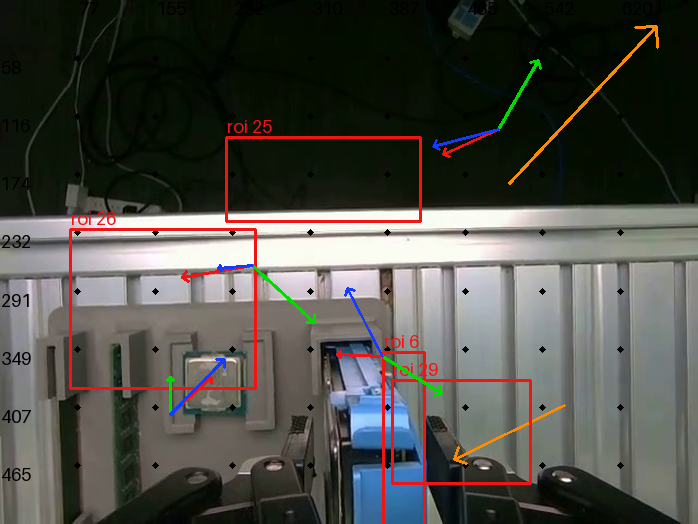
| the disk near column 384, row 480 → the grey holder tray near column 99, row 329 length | 21.6 centimeters |
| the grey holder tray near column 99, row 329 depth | 26.0 centimeters |
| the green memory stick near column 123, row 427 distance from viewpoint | 24.3 centimeters |
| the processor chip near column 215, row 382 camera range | 25.2 centimeters |
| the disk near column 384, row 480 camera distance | 11.7 centimeters |
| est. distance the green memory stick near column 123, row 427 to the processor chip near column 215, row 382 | 5.6 centimeters |
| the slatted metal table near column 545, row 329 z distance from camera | 28.3 centimeters |
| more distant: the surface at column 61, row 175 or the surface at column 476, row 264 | the surface at column 61, row 175 |
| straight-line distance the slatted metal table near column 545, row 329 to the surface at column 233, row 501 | 24.3 centimeters |
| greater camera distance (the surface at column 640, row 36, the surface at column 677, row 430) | the surface at column 640, row 36 |
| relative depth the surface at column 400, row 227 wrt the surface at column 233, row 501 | 17.9 centimeters |
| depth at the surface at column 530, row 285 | 28.3 centimeters |
